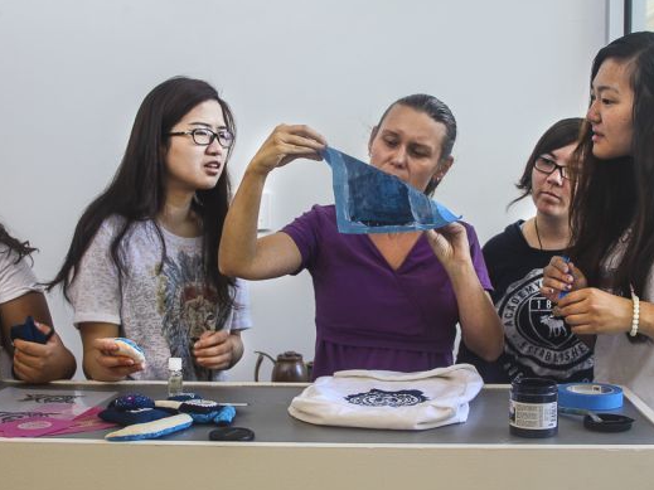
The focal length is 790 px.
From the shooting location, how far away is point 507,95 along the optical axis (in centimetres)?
314

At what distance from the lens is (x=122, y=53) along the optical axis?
3198 millimetres

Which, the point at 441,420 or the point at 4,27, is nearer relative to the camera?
the point at 441,420

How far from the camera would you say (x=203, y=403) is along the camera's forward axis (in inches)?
53.0

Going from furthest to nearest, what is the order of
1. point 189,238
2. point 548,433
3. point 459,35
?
point 459,35 → point 189,238 → point 548,433

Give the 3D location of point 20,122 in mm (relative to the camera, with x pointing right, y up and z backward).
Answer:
(-1250, 499, -3229)

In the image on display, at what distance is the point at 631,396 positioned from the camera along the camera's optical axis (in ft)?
4.68

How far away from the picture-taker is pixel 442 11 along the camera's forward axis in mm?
3138

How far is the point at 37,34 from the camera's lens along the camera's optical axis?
3.20 meters

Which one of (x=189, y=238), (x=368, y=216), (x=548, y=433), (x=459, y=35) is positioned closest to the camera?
(x=548, y=433)

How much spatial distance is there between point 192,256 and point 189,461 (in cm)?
80

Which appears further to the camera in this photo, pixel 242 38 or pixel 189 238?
pixel 242 38

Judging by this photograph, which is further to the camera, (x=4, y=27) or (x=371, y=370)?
(x=4, y=27)

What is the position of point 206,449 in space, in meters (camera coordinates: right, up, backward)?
(-0.18, -0.30, -1.16)

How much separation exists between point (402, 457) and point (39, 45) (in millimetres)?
2669

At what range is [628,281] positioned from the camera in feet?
4.83

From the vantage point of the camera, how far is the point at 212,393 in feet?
5.06

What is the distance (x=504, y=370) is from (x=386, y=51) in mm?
1681

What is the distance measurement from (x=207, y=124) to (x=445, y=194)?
1489mm

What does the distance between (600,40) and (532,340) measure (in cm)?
170

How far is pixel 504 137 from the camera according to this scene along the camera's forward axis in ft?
10.4

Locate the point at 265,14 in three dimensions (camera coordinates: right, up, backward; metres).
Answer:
(-0.25, 0.92, -3.16)

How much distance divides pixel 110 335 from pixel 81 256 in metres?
0.20
